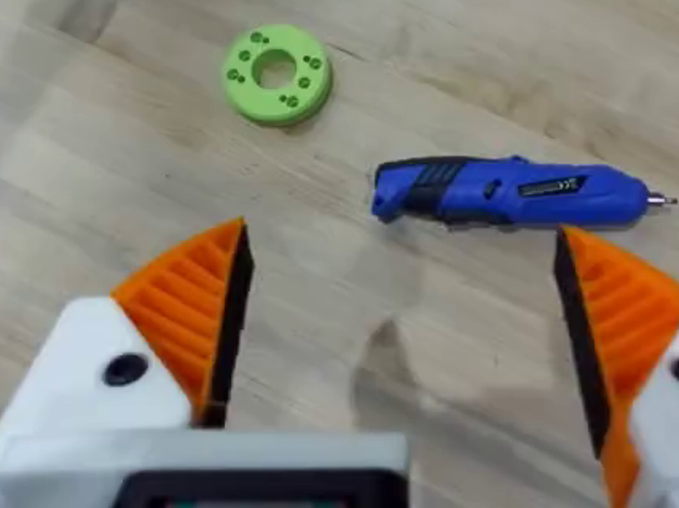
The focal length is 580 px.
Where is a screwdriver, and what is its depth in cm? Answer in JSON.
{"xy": [510, 193], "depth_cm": 42.2}
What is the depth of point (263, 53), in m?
0.488
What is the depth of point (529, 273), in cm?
44.9
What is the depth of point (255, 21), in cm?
51.7
